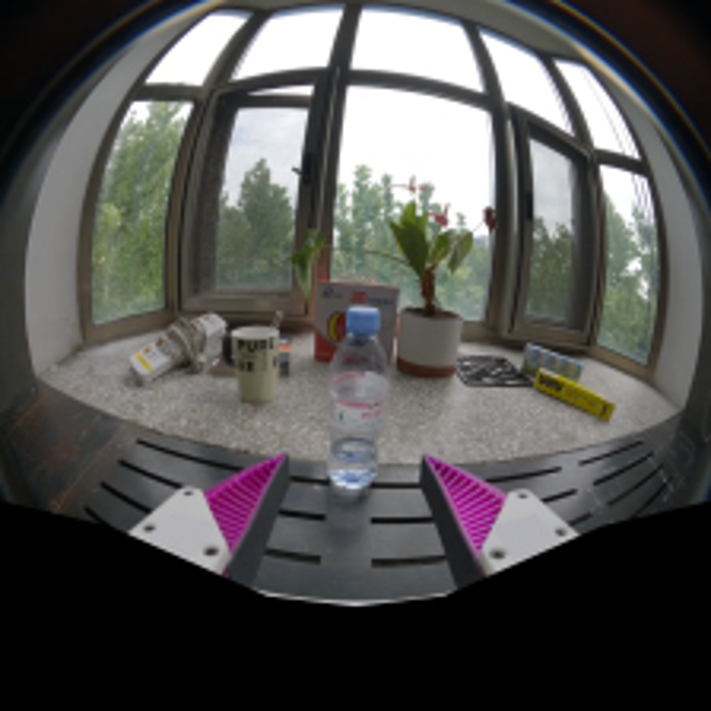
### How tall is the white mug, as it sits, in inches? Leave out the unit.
5.1

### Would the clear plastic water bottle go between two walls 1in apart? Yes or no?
No.

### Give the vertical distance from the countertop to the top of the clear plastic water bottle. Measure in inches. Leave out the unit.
8.2

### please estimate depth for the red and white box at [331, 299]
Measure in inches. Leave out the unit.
27.4

